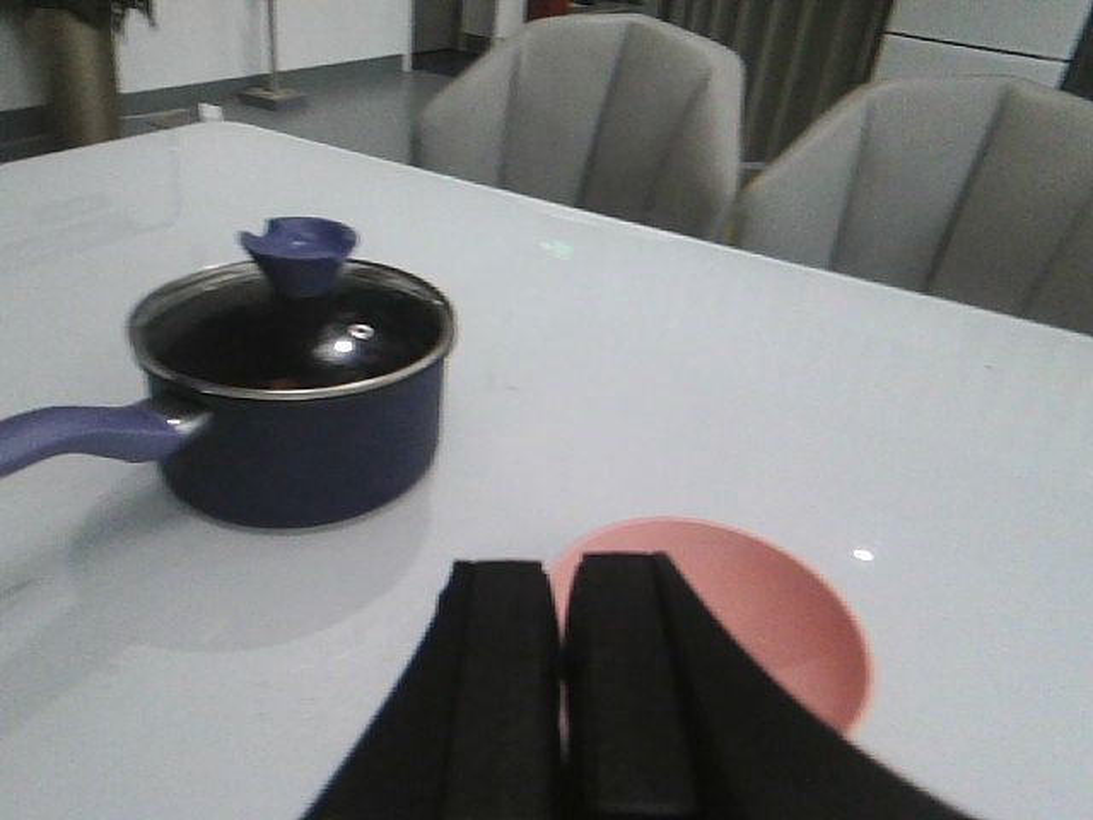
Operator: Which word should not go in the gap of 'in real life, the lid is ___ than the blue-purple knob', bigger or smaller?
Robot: Smaller
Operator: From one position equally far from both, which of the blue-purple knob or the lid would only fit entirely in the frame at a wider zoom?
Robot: The lid
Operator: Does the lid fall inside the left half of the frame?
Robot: Yes
